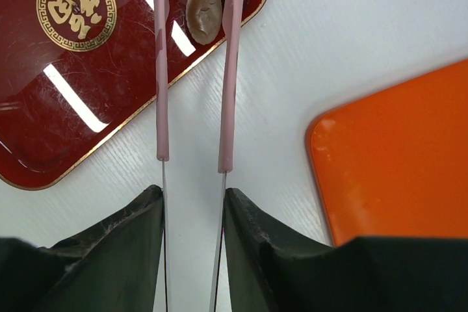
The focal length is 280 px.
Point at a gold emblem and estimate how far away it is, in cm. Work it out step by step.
Pixel: (78, 22)
Edge pixels: (41, 26), (114, 26)
Size in pixels = 114 − 41 = 73 px
True size ≈ 5.1 cm
Distance = focal length × true size / size in pixels = 280 × 5.1 / 73 = 19.6 cm
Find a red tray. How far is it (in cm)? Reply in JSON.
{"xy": [36, 90], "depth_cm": 20.6}
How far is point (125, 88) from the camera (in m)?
0.209
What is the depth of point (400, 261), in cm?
3.2
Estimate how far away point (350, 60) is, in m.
0.215
